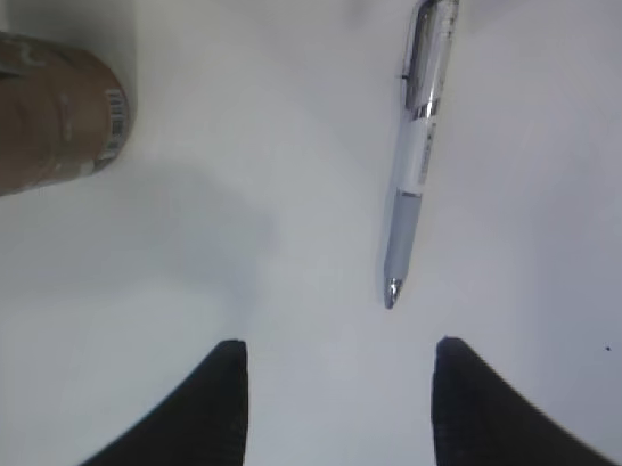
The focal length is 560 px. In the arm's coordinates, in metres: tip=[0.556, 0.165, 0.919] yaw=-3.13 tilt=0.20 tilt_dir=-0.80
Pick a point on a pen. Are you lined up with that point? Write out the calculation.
Pen: at (428, 51)
Spot straight below the gripper: (378, 232)
Error right in the image: about 0.019 m
Error up in the image: about 0.078 m
Image right, in the arm's axes = (cos(yaw), sin(yaw)) = (cos(-3.13), sin(-3.13)) = (-1.000, -0.012)
Image up, in the arm's axes = (-sin(yaw), cos(yaw)) = (0.012, -1.000)
Move = error right * image right + error up * image up = 0.019 * (-1.000, -0.012) + 0.078 * (0.012, -1.000) = (-0.018, -0.078) m
Goal = tip + move = (0.556, 0.165) + (-0.018, -0.078) = (0.538, 0.087) m
Distance to move = sqrt((-0.018)^2 + (-0.078)^2) = 0.080 m
Lined up (within 0.02 m)? 0.080 >= 0.02, so no
